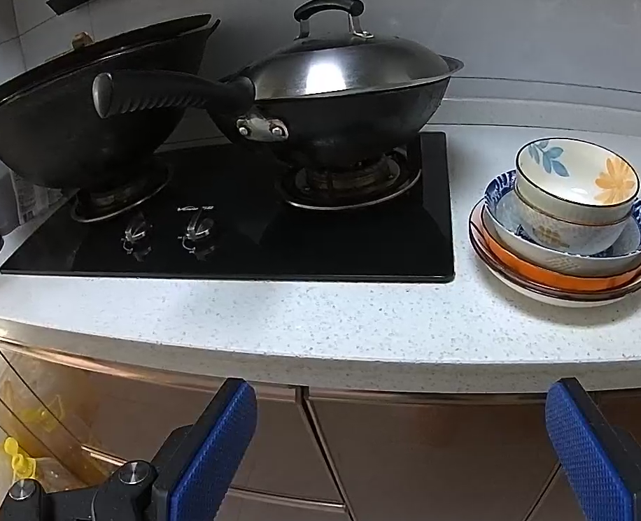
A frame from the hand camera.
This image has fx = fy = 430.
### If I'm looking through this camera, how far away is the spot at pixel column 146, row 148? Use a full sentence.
The spot at pixel column 146, row 148 sits 605 mm from the camera.

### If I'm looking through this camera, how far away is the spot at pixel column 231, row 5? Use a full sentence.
The spot at pixel column 231, row 5 sits 693 mm from the camera.

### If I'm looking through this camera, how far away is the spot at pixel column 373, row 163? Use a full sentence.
The spot at pixel column 373, row 163 sits 556 mm from the camera.

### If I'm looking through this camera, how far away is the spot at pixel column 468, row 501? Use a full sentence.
The spot at pixel column 468, row 501 sits 518 mm from the camera.

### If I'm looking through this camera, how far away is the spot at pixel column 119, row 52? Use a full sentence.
The spot at pixel column 119, row 52 sits 450 mm from the camera.

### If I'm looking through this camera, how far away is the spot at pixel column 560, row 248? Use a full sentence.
The spot at pixel column 560, row 248 sits 317 mm from the camera.

